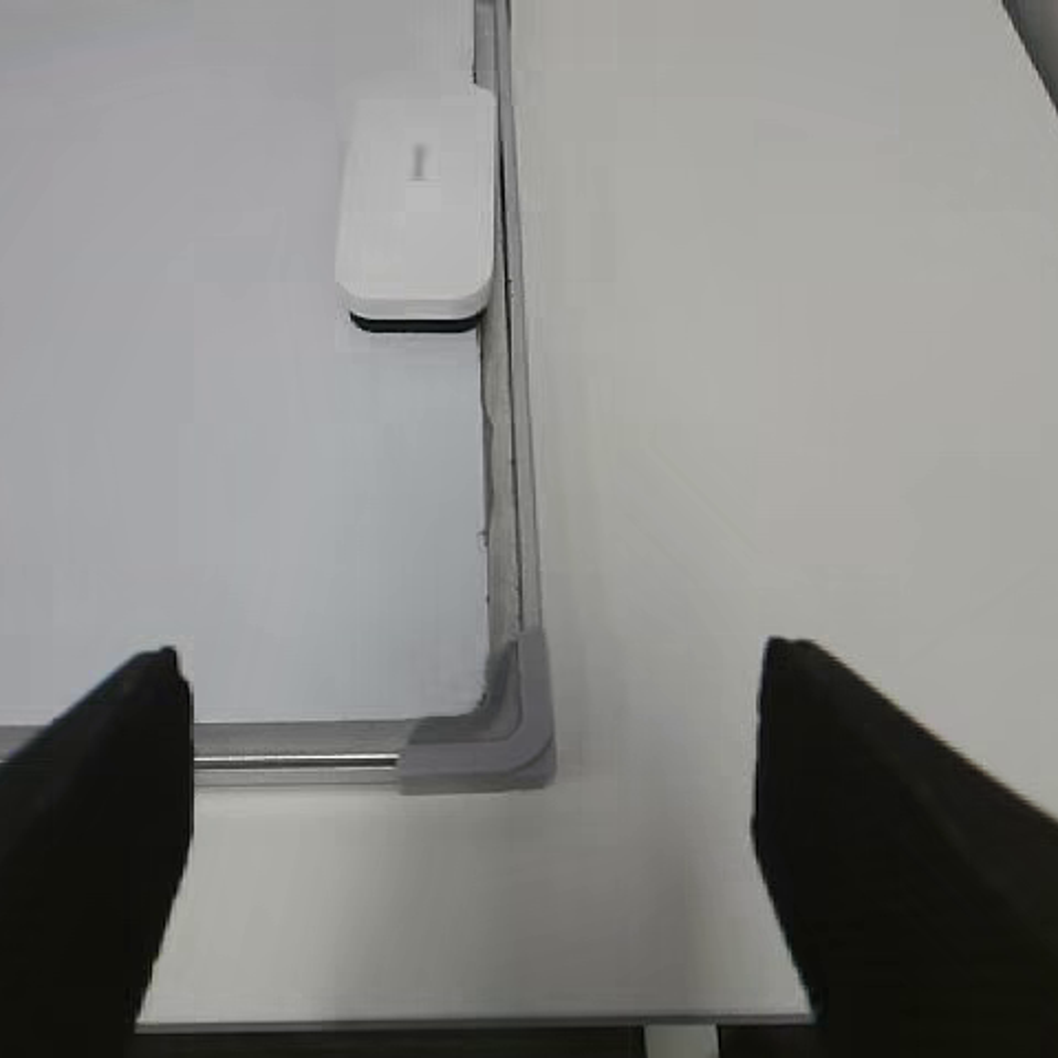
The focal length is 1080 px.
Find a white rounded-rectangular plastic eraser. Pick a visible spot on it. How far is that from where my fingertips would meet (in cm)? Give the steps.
Where the fingertips would meet: at (470, 715), depth ≈ 12.1 cm
White rounded-rectangular plastic eraser: at (415, 258), depth ≈ 44.1 cm
Forward = object depth - fingertip depth = 44.1 - 12.1 = 32.0 cm
Right of the fingertips ≈ -2.6 cm
Down from the fingertips ≈ -11.9 cm
Straight-line distance = √(forward² + right² + down²) = √(32.0² + (-2.6)² + (-11.9)²) = 34.2 cm
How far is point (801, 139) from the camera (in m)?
0.510
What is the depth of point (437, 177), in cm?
47.1
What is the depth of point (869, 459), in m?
0.412
